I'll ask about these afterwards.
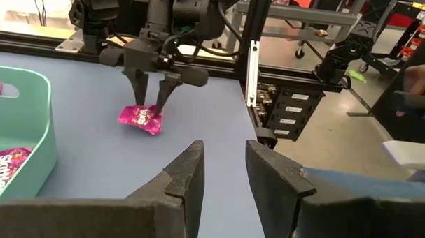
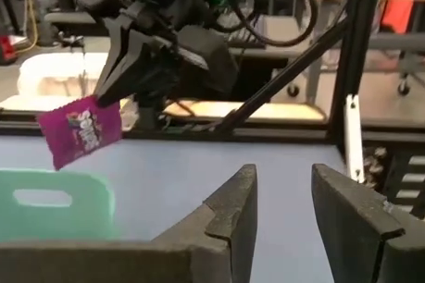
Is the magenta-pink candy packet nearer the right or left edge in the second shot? Left.
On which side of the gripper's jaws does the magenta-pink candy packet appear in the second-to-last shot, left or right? Left.
